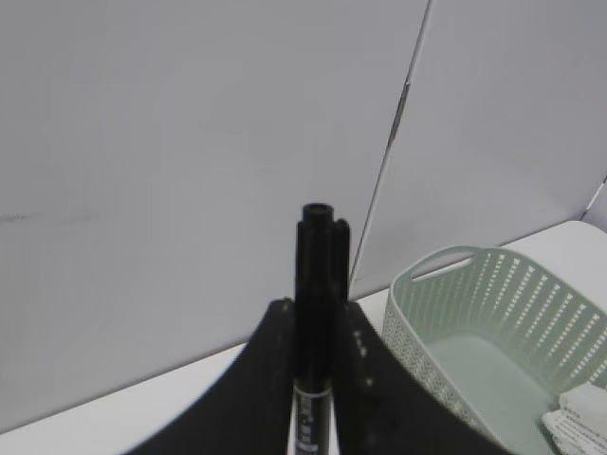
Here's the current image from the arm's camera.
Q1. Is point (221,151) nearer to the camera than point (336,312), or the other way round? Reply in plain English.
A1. Pretty sure it's point (336,312).

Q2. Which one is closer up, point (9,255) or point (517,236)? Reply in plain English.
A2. Point (9,255) is the nearer one.

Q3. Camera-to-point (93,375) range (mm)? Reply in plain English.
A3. Its depth is about 318 mm.

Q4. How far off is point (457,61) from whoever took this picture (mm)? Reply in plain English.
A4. I'd say 337 mm.

